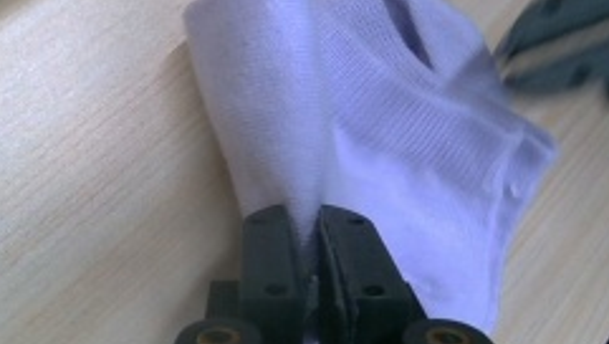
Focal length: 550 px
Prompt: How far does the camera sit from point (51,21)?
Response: 12.2 centimetres

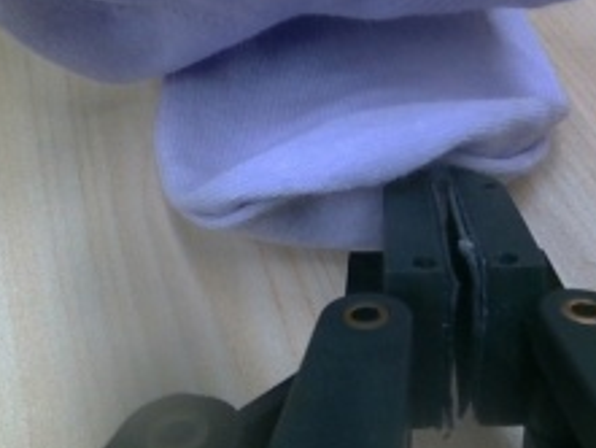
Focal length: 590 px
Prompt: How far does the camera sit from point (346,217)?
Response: 9.8 centimetres

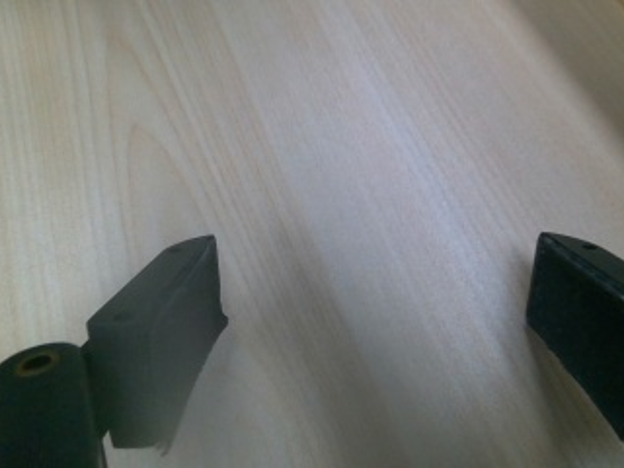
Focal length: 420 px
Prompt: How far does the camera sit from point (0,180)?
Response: 14.0 centimetres

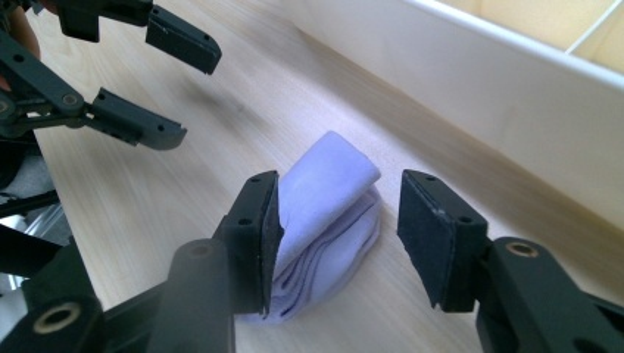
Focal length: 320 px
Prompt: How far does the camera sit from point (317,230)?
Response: 13.5 centimetres

